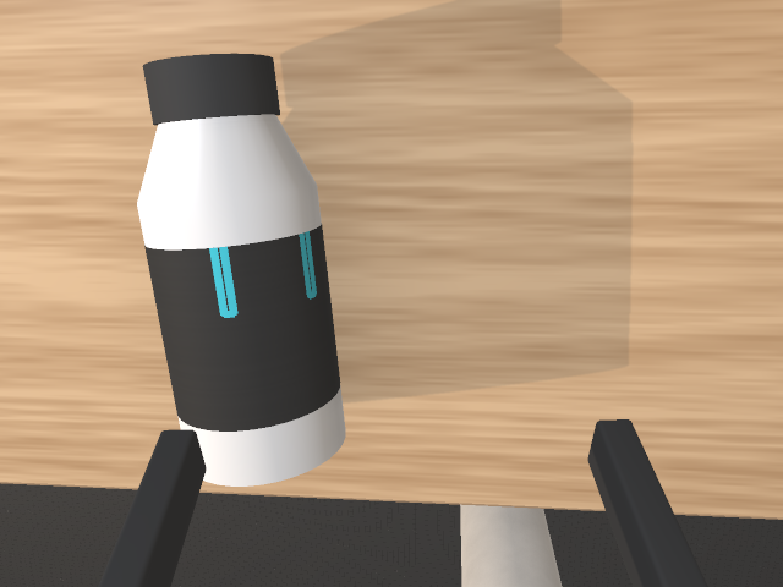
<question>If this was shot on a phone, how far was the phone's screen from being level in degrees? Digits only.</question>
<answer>16</answer>
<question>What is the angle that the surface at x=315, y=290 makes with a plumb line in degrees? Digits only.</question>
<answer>19</answer>
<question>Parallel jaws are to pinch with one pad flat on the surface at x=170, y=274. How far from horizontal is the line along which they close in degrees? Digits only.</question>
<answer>65</answer>
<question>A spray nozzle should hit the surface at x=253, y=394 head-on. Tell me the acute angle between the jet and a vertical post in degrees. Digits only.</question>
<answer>18</answer>
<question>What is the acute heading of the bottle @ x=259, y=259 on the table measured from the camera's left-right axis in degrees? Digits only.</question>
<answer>85</answer>
